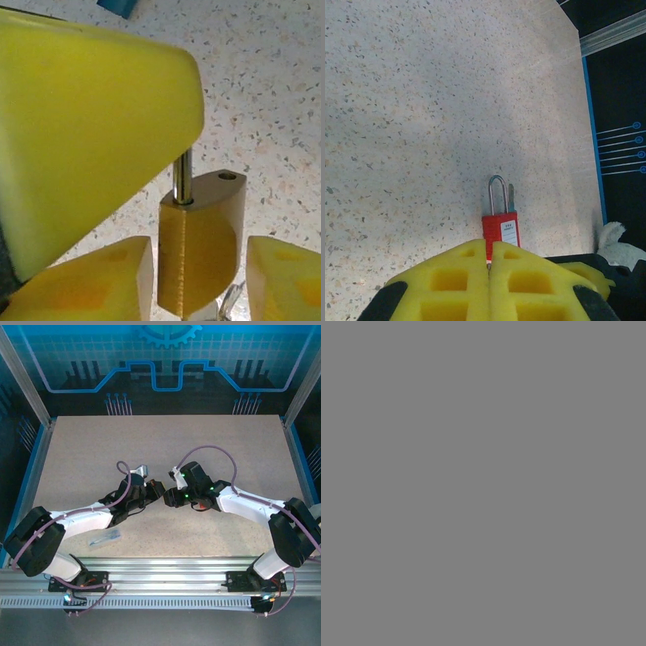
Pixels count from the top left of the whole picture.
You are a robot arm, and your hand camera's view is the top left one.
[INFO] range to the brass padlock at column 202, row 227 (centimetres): 8.9
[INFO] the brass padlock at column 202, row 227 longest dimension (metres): 0.034
